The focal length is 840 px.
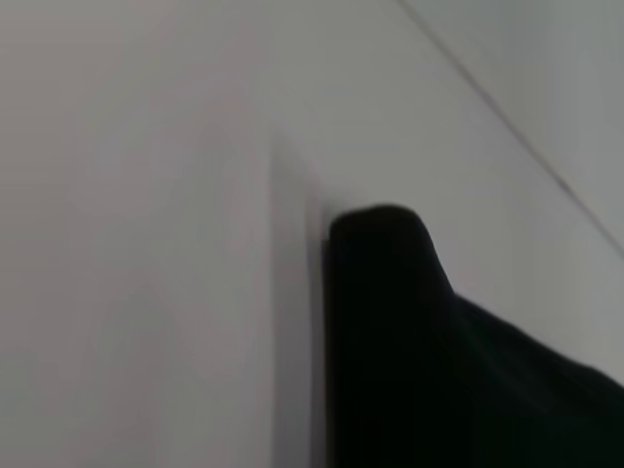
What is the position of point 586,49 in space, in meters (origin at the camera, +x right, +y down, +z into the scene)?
(0.208, -0.141, 0.642)

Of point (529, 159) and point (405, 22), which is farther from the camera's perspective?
point (529, 159)

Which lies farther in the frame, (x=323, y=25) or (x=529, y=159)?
(x=529, y=159)

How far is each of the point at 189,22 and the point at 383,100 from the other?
0.369ft

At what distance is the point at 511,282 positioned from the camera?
400 mm

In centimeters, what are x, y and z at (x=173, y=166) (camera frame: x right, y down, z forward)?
(-3.6, -1.8, 21.9)

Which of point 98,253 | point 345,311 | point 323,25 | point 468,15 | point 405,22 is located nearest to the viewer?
point 98,253

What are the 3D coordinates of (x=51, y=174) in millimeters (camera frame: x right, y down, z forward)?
(-57, -13, 185)

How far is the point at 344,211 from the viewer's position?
11.25 inches

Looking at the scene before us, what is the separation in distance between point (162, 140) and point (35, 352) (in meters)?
0.070

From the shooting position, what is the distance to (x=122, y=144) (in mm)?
206

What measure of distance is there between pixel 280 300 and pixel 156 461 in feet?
0.220

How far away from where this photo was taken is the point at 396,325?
0.812 ft

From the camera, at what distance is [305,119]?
281 mm

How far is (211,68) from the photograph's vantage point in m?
0.244

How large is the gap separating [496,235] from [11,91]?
0.266 meters

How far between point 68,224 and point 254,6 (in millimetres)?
117

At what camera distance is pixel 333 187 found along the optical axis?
0.284 m

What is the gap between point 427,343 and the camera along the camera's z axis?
9.59 inches

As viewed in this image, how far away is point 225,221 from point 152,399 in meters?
0.057

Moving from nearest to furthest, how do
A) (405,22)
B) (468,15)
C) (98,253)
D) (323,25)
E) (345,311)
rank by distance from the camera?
(98,253), (345,311), (323,25), (405,22), (468,15)

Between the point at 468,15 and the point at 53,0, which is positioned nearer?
the point at 53,0

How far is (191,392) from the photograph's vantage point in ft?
0.670
